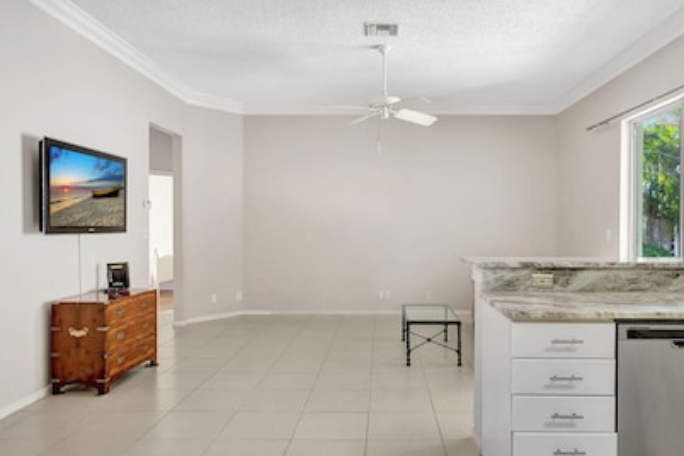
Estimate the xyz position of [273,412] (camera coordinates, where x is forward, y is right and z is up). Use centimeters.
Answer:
(349, -45, -124)

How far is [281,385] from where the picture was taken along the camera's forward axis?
161 inches

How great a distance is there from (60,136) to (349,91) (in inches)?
136

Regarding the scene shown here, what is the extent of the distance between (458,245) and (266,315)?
2887 millimetres

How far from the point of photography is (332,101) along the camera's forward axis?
7.00 m

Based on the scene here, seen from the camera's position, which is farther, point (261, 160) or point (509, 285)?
point (261, 160)

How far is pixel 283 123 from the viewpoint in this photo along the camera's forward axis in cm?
741

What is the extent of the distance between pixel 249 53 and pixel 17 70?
207cm

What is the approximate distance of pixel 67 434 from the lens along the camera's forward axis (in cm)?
319

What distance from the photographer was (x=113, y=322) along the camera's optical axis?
4.03 m

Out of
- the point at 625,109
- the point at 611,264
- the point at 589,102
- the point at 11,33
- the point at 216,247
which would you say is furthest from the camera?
the point at 216,247

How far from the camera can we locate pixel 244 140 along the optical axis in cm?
745

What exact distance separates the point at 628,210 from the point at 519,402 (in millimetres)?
3938

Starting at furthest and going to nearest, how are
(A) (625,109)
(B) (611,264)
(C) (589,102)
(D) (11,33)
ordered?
(C) (589,102) > (A) (625,109) > (D) (11,33) > (B) (611,264)

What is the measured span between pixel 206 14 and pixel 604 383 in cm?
388

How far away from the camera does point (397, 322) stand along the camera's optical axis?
21.9 ft

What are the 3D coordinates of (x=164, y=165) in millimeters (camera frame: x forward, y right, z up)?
(9358, -3120, 1099)

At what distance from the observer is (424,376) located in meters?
4.24

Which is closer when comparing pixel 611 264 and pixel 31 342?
pixel 611 264

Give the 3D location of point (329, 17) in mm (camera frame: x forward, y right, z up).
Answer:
(4213, -92, 1714)

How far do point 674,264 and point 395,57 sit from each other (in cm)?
342

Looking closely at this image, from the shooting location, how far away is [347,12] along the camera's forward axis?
4.11 metres

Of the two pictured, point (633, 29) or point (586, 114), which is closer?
point (633, 29)
